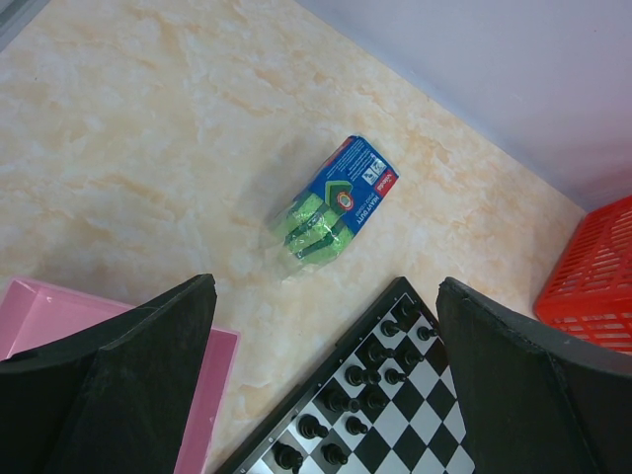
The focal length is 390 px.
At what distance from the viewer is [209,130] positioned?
1.294 feet

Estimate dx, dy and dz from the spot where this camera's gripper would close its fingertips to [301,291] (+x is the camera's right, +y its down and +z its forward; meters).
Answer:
(-0.021, 0.036, 0.245)

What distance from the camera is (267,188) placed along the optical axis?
407 mm

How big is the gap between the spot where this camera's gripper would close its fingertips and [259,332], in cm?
23.4

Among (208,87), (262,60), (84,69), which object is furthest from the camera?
(262,60)

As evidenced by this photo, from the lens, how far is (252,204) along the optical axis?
1.294ft

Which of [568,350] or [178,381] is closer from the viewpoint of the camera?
[568,350]

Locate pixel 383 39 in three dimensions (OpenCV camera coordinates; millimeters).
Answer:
(86, -272, 525)

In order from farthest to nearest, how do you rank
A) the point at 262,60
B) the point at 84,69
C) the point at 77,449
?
the point at 262,60 > the point at 84,69 > the point at 77,449

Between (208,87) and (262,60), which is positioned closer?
(208,87)

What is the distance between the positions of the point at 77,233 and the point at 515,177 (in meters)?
0.598

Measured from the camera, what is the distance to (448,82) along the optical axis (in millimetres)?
554

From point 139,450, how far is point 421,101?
559mm

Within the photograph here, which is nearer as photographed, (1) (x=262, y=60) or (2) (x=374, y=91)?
(1) (x=262, y=60)

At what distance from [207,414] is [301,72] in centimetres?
38.6

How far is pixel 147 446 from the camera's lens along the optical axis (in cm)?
9.6

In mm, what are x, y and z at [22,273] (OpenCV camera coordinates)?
(-230, 27, 293)

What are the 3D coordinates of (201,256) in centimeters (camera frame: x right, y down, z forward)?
(-11.1, 1.7, 35.8)

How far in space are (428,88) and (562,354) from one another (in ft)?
1.830

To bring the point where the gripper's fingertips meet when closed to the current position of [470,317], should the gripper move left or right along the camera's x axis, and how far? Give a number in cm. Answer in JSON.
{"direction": "right", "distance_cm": 4.3}

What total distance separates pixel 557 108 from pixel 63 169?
23.67 inches

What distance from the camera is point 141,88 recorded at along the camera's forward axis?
0.373 meters

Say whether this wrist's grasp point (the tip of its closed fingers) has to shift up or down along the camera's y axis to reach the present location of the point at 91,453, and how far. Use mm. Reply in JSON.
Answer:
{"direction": "down", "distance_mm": 23}

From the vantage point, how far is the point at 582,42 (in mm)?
447

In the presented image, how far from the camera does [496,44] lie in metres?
0.481

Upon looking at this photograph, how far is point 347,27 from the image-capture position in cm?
52.2

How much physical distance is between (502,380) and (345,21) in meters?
0.535
